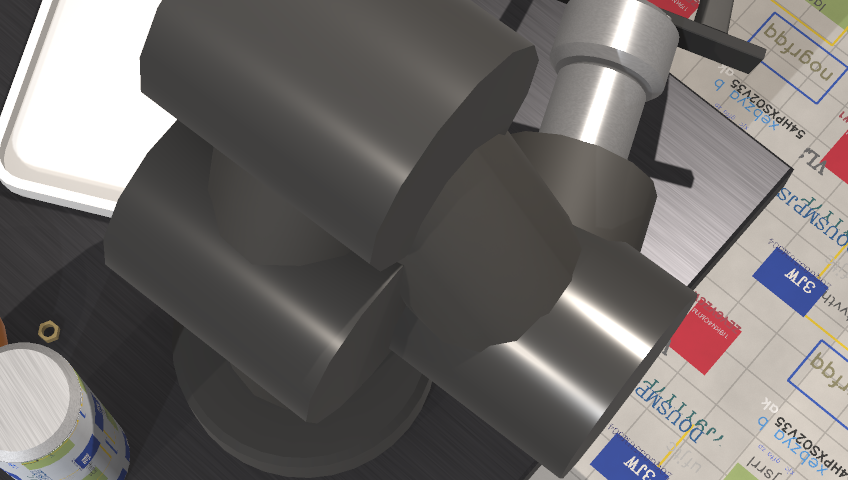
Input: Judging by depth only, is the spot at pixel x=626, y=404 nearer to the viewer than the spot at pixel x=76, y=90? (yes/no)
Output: no
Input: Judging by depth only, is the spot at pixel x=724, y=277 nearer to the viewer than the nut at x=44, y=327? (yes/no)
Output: no
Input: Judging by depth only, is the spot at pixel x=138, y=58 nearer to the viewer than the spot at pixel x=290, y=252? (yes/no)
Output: no
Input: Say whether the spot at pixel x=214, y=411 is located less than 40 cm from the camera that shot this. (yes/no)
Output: no
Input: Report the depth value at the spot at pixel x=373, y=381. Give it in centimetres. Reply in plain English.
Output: In this image, the depth of the spot at pixel x=373, y=381 is roughly 81.0 cm.
